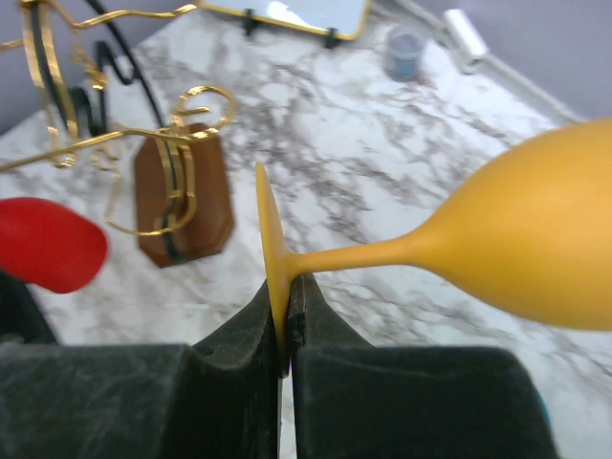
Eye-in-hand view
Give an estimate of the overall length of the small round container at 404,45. 0.076 metres.
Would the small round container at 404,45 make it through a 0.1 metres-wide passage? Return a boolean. True
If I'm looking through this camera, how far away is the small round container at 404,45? 0.548 metres.
